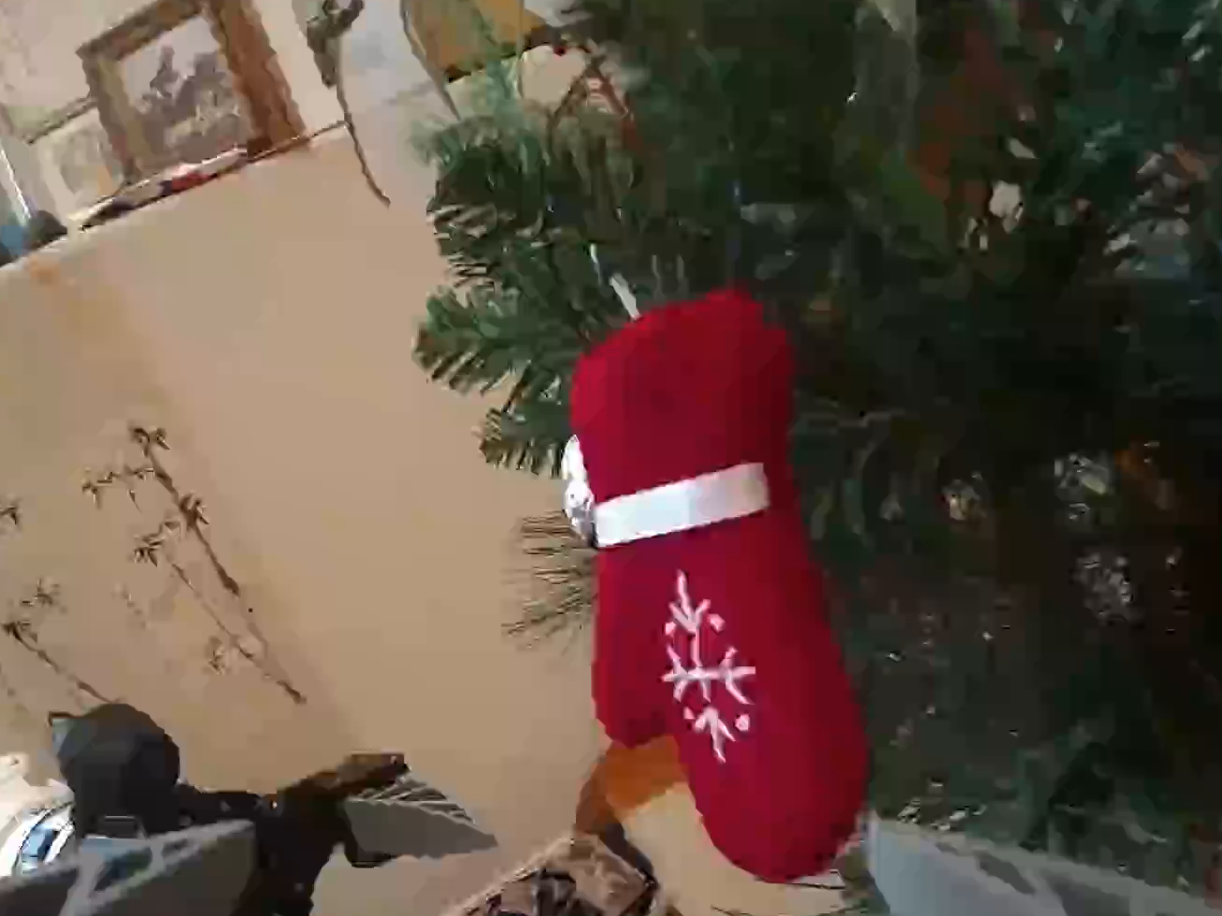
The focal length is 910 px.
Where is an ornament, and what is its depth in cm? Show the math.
Location: (712, 634)
Edges: (651, 310), (759, 876)
Span in the image = √((759 − 651)² + (876 − 310)²) = 576 px
Actual span ≈ 12.5 cm
Distance from the camera = focal length × actual span ÷ span in the image = 910 × 12.5 ÷ 576 = 19.7 cm
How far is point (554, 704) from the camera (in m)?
1.750
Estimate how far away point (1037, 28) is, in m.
0.163
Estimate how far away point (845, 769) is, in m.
0.187
